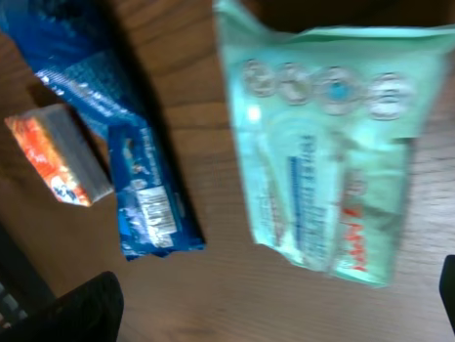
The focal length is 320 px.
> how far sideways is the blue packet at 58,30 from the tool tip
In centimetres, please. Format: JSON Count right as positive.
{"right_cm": -10.1}
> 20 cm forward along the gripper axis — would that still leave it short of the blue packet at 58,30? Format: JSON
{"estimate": false}
